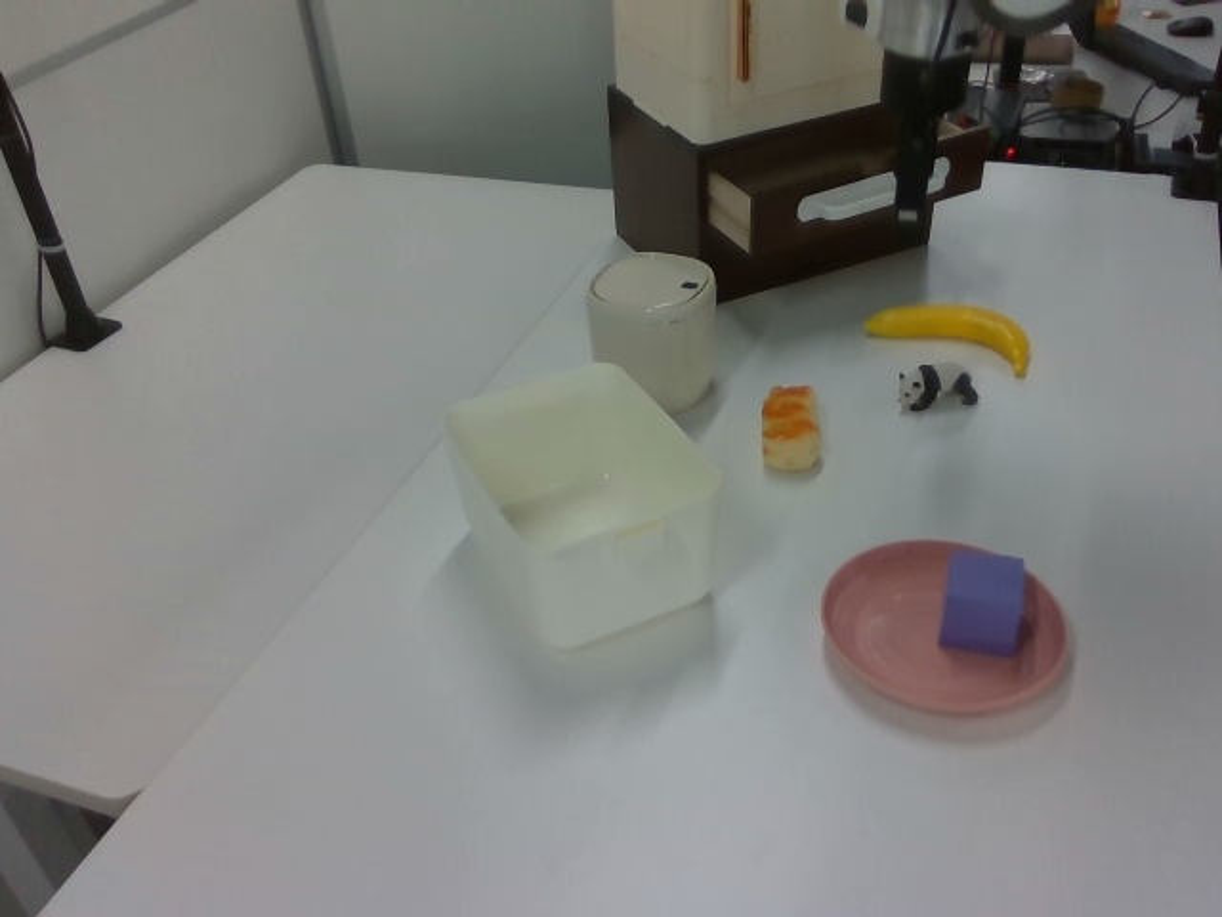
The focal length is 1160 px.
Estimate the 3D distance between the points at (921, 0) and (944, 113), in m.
0.105
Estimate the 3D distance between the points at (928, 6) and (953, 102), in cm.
9.4
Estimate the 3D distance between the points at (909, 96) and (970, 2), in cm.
13.6
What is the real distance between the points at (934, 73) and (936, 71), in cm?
0.2
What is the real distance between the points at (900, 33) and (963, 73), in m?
0.070
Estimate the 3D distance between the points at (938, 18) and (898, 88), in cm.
7.2
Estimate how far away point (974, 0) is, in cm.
86.2
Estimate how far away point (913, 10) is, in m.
0.954
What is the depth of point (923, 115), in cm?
101.3
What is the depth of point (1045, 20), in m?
0.845
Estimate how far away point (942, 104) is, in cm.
100.7
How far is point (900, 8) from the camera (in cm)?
96.2
